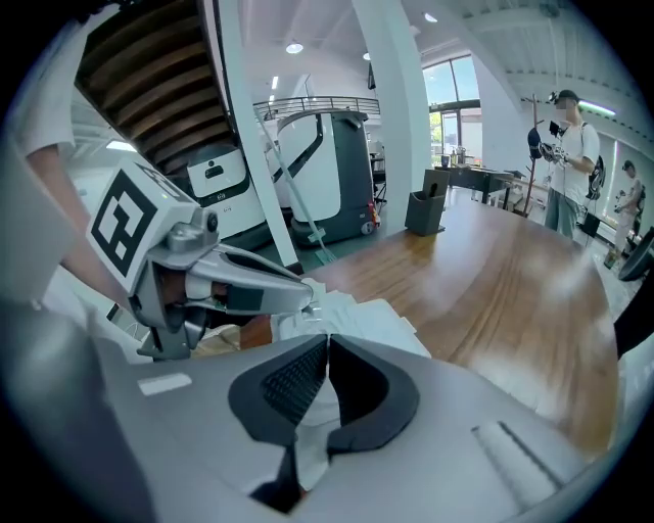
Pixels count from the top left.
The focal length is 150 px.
Could you estimate how far the spot at pixel (332, 226) is from the camera? In metres, please. A rough figure will do. Answer: Approximately 1.23 metres.
Tell me how far into the scene the spot at pixel (302, 343) sits, measured from the camera. In metres, please. A rough figure will do. Answer: The spot at pixel (302, 343) sits about 0.08 metres away.
I wonder if the spot at pixel (445, 295) is further away from the camera than the spot at pixel (211, 186). True or false? Answer: False
camera to the spot at pixel (203, 326) distance pls
In metres, please. A rough figure will do. Answer: Looks like 0.11 metres.
Which has the lower depth value, the spot at pixel (464, 314) or the spot at pixel (298, 229)? Answer: The spot at pixel (464, 314), it seems.
distance the spot at pixel (302, 343) and the spot at pixel (332, 226)
In metres, please. A rough figure will do. Answer: Somewhere around 1.19 metres.
